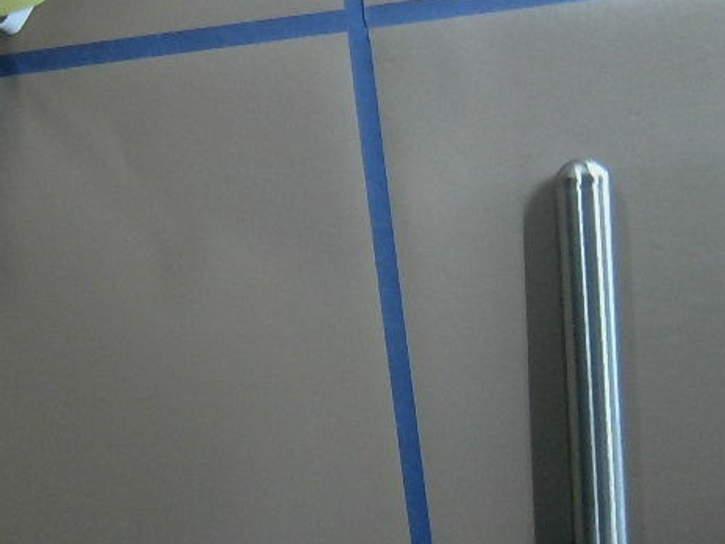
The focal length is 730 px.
Depth estimate for the surface at column 36, row 82, please.
31.8 cm.
depth of the surface at column 428, row 229
33.8 cm.
i need the depth for the surface at column 552, row 347
34.8 cm.
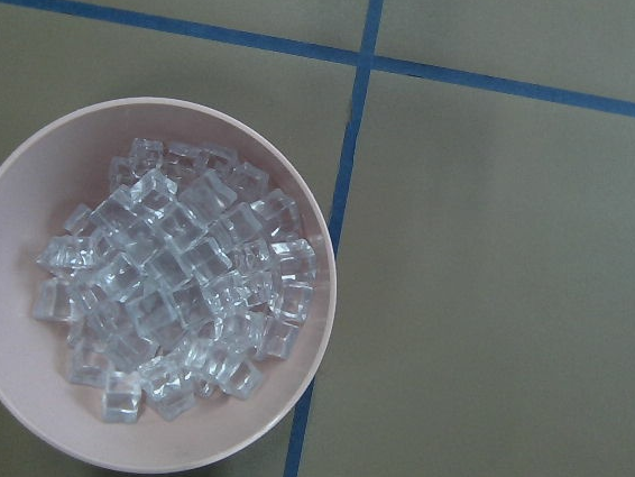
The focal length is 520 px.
Depth estimate for the surface at column 153, row 391, please.
31.8 cm.
depth of the surface at column 205, row 124
29.1 cm.
i need the depth for the surface at column 265, row 318
32.4 cm.
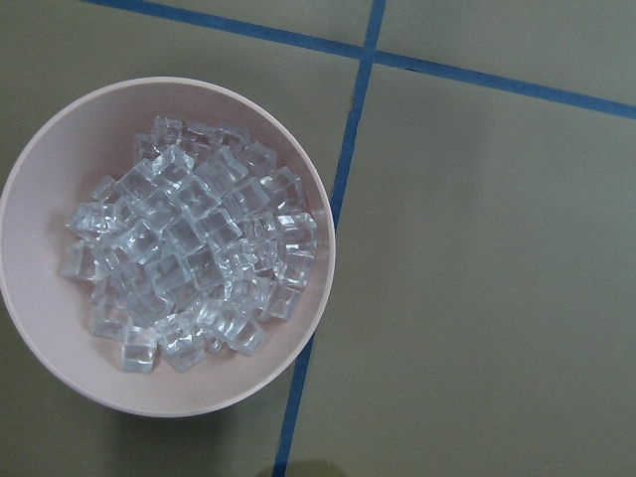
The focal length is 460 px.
Depth estimate for the surface at column 504, row 64, please.
36.3 cm.
depth of the surface at column 340, row 398
37.2 cm.
i need the depth for the surface at column 369, row 174
36.6 cm.
